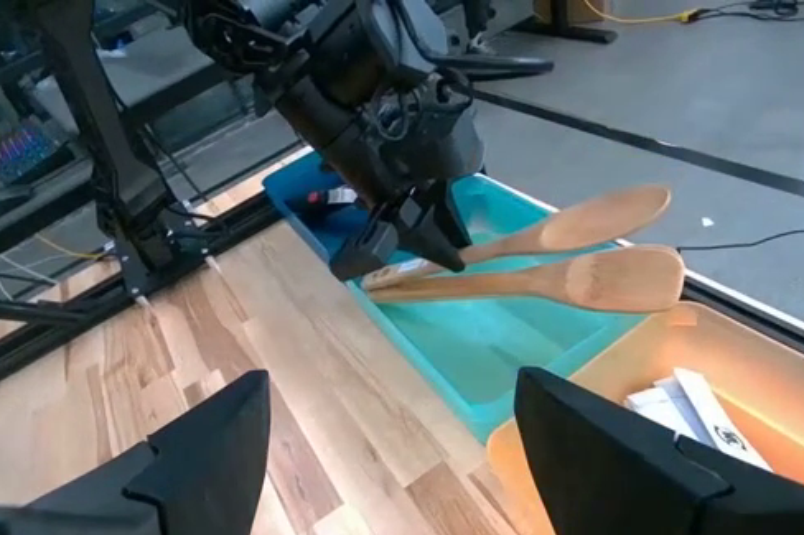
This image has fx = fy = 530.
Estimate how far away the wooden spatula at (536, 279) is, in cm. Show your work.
Real size ≈ 22.2 cm
Edges: (416, 279), (682, 279)
Size in the image = 682 - 416 = 266 px
Distance = focal length × real size / size in the image = 530 × 22.2 / 266 = 44.2 cm
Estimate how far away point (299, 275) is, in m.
0.66
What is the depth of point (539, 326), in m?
0.48
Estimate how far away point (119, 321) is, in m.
0.71
